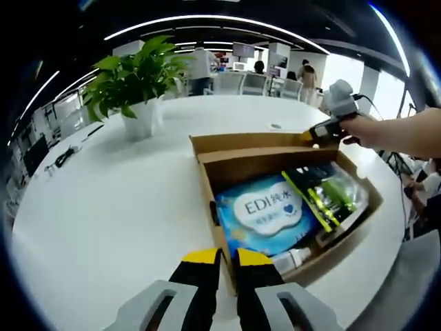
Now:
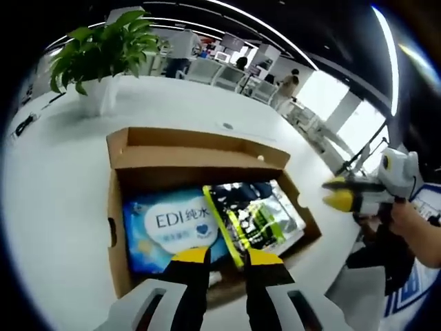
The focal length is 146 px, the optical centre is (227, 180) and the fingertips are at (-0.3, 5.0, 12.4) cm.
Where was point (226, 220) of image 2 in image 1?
[308, 196]
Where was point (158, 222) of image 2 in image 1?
[247, 209]
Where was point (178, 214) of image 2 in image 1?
[265, 199]
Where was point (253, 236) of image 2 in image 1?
[332, 207]
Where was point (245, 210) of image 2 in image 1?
[320, 187]
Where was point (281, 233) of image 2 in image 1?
[352, 203]
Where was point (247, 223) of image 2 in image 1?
[324, 196]
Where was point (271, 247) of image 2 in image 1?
[346, 216]
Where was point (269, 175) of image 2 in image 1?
[328, 158]
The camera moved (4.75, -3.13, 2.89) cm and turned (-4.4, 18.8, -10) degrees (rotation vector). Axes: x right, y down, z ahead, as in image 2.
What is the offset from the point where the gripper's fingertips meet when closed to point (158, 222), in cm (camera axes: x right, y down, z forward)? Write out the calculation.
Match in image 1: (247, 209)
Lens distortion: too large to triangulate
Estimated depth ~ 17.2 cm
Right of the camera ~ -9.2 cm
Down from the camera ~ 5.5 cm
From the fingertips = (right, down, depth) - fingertips = (-9.2, 5.5, 17.2) - (-0.3, 5.0, 12.4) = (-8.9, 0.5, 4.8) cm
Between the fingers? no
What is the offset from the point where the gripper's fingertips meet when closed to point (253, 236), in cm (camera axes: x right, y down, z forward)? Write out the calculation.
Match in image 1: (332, 207)
Lens distortion: too large to triangulate
Estimated depth ~ 18.6 cm
Right of the camera ~ 3.4 cm
Down from the camera ~ 7.5 cm
From the fingertips = (right, down, depth) - fingertips = (3.4, 7.5, 18.6) - (-0.3, 5.0, 12.4) = (3.7, 2.5, 6.2) cm
Between the fingers? no
